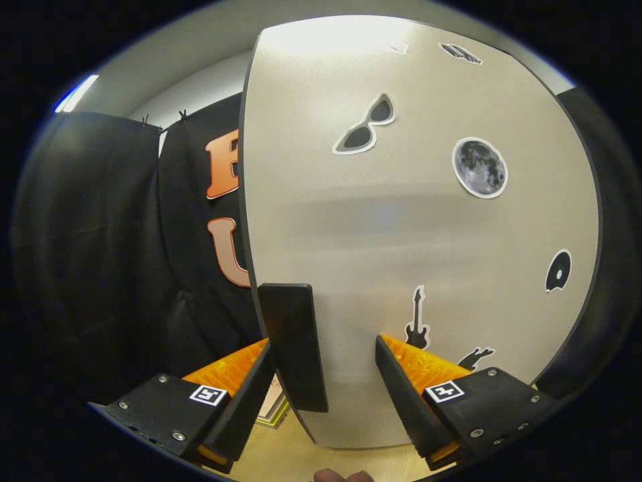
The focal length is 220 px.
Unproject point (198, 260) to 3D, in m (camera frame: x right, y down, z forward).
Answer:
(-0.514, 0.086, 0.814)

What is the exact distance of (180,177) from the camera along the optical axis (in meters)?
0.80

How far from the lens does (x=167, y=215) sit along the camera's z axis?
0.80 metres

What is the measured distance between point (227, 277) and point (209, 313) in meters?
0.24

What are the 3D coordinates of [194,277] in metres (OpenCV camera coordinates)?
(-0.539, 0.172, 0.814)

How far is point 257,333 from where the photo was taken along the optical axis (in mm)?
789

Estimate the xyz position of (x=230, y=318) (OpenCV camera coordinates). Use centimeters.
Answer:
(-38.7, 36.9, 81.8)

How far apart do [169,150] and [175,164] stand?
12.4 cm

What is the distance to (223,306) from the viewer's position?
816 mm

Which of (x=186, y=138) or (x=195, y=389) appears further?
(x=186, y=138)

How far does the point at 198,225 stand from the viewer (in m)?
0.80

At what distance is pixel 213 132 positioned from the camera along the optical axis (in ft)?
2.50

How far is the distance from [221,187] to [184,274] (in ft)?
1.47

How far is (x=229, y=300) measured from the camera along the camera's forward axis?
0.80m

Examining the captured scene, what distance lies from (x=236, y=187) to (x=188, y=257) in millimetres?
400

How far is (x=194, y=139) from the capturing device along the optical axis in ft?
2.58

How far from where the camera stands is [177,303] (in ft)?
2.52

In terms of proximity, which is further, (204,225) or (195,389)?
(204,225)

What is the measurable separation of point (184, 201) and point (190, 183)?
9.2cm

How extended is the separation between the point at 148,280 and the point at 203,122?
0.84 m

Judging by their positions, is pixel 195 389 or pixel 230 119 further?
pixel 230 119
